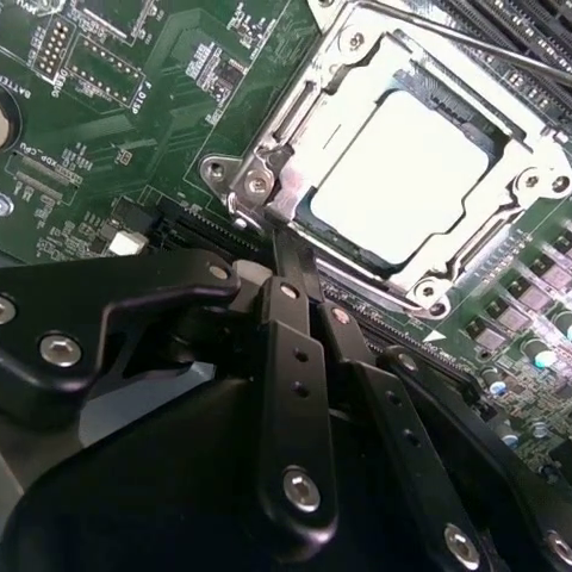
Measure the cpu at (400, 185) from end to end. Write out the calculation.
Physical size ≈ 4.4 cm
Opposite edges: (357, 244), (448, 121)
Apparent size = √((448 - 357)² + (244 - 121)²) = 153 px
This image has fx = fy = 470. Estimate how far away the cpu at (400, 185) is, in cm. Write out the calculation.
Depth = focal length × physical size / apparent size = 470 × 4.4 / 153 = 13.5 cm
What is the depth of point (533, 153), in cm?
14.2
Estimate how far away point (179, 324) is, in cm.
10.6
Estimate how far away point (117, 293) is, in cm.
8.8
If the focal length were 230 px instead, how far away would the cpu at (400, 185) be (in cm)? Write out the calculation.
Depth = focal length × physical size / apparent size = 230 × 4.4 / 153 = 6.6 cm
